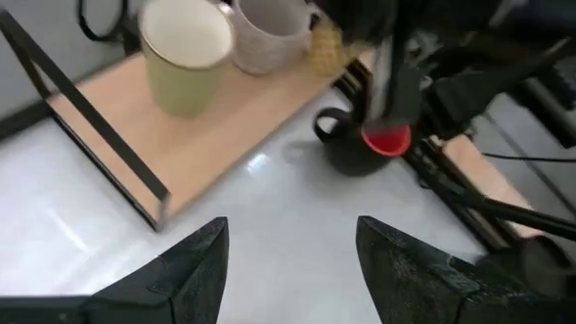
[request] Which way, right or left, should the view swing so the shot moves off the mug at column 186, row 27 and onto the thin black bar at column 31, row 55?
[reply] left
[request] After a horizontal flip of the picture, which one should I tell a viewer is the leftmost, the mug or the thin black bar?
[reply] the mug
